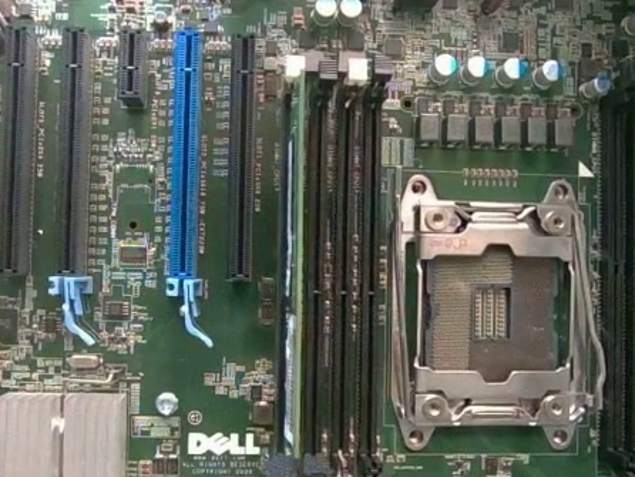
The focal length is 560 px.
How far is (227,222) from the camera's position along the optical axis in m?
0.209

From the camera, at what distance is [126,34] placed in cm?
19.8

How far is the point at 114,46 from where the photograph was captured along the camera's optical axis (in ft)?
0.686

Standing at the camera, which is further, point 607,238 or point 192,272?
point 607,238

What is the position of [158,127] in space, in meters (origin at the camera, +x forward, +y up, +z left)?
(0.209, 0.042, 0.060)

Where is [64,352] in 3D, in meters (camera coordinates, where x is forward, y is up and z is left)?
(0.198, -0.042, 0.093)

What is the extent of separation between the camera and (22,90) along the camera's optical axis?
0.631ft

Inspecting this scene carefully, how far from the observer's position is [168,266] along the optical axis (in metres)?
0.204

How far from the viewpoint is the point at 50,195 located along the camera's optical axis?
0.201m

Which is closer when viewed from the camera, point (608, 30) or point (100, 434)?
point (100, 434)

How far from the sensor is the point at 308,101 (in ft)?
0.703

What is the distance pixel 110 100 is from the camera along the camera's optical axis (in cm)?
20.8

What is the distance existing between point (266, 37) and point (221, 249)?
83 mm

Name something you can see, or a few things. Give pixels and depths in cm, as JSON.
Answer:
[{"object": "empty processor socket", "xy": [494, 302], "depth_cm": 21.9}, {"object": "ram", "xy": [294, 274], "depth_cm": 18.7}]

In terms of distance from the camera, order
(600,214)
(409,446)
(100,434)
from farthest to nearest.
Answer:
(600,214) → (409,446) → (100,434)

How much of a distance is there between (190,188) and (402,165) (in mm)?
81

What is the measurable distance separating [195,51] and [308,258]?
86 mm

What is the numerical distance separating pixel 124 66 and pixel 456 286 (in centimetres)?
14.7
